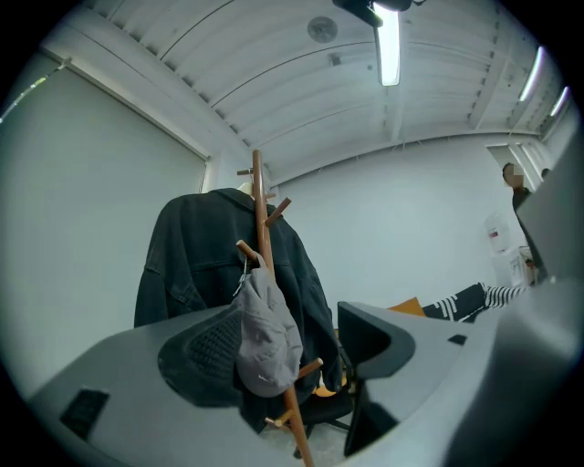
1. how much further back is pixel (412, 296) compared to pixel (161, 242)
(A) 0.701 m (B) 1.004 m (C) 0.490 m (D) 1.437 m
B
2. depth of pixel (408, 223) relative to pixel (222, 253), how much more
(A) 0.680 m (B) 1.097 m (C) 1.771 m
B
3. How far from the camera would you say the soft grey cap near (265, 338) is?
(A) 0.076 m (B) 0.157 m (C) 0.036 m
B
4. Taking 0.7 m as the threshold, is pixel (378, 178) beyond it from the camera?
(A) Yes (B) No
A
5. Could you estimate how far pixel (305, 283) is from the camera?
(A) 0.419 m (B) 0.688 m
A
6. Estimate how far from the lens pixel (334, 249) is.
(A) 0.976 m (B) 1.634 m
B
